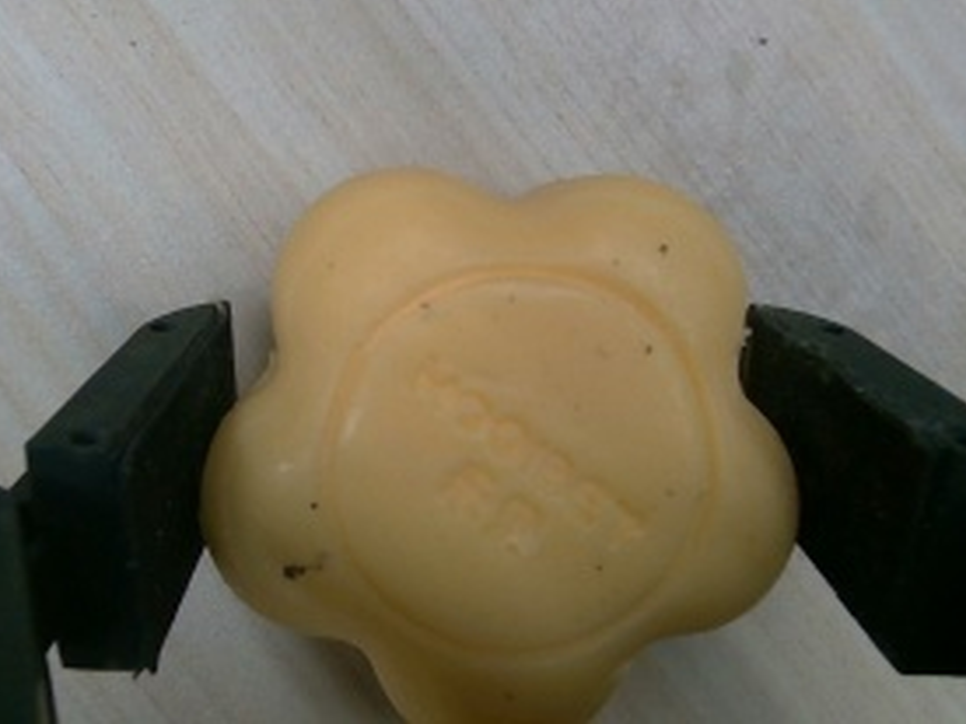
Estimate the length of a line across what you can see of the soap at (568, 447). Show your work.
Real span ≈ 5.5 cm
Edges: (215, 447), (782, 447)
Apparent span = 782 - 215 = 567 px
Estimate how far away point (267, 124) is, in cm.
10.7
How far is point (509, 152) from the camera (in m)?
0.108
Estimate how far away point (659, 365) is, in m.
0.069
